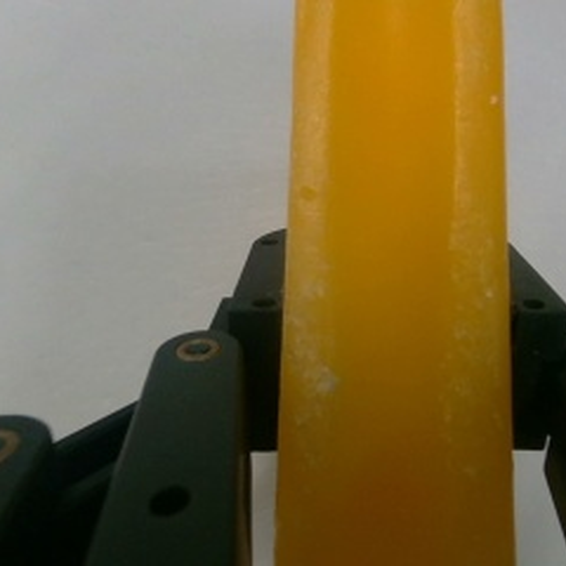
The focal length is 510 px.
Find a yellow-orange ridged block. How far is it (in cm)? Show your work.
Position in the image: (395, 418)
Endpoints: (286, 282), (508, 282)
Size in the image = 508 - 286 = 222 px
True size: about 3.3 cm
Depth = focal length * true size / size in the image = 510 * 3.3 / 222 = 7.6 cm
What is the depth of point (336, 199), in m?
0.075
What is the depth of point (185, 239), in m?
0.148
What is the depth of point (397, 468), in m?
0.069
